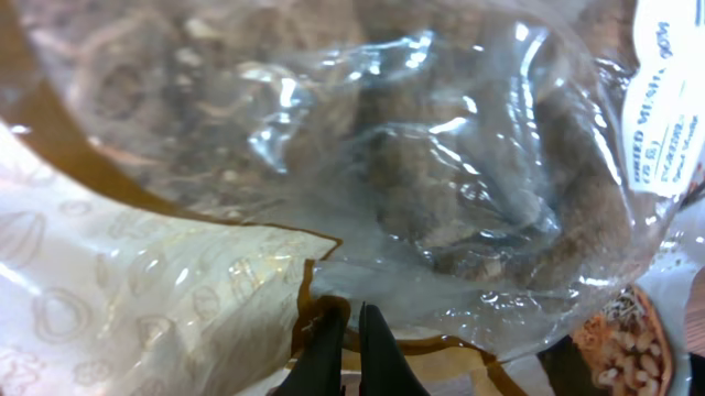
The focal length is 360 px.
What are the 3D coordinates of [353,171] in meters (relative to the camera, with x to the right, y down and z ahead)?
(0.000, -0.007, 0.094)

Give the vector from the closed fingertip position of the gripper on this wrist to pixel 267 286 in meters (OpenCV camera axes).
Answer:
(-0.019, -0.013, -0.010)

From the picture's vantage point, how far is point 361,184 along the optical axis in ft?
0.31

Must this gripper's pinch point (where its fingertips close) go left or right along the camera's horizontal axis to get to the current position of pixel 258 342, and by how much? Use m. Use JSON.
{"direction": "left", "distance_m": 0.021}

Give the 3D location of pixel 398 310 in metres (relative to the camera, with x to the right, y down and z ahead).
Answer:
(0.013, 0.033, 0.104)

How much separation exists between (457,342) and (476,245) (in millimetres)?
32

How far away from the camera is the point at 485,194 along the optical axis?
0.10 metres

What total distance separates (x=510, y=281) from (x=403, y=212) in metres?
0.04

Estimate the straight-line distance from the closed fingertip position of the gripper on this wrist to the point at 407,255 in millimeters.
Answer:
25

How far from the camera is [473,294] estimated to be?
0.11 meters

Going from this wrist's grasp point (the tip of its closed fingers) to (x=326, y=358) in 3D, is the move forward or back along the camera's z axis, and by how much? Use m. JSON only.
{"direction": "back", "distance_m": 0.029}

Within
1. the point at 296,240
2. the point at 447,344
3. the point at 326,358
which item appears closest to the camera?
the point at 326,358

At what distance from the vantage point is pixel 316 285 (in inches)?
3.78

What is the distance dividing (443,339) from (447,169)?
53 millimetres

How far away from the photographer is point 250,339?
0.272 ft

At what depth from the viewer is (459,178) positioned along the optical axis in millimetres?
101

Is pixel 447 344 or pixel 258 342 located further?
pixel 447 344

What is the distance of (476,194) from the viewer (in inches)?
4.08

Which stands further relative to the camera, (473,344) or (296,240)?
(473,344)

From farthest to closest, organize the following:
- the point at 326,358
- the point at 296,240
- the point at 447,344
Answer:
the point at 447,344
the point at 296,240
the point at 326,358

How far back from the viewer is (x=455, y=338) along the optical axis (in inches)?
4.38

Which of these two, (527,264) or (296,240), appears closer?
(296,240)

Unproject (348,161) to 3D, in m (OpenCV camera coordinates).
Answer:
(-0.001, -0.010, 0.093)

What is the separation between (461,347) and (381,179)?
0.06 meters

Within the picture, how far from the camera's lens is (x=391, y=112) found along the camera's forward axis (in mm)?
97

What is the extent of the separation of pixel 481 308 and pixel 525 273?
0.060 feet
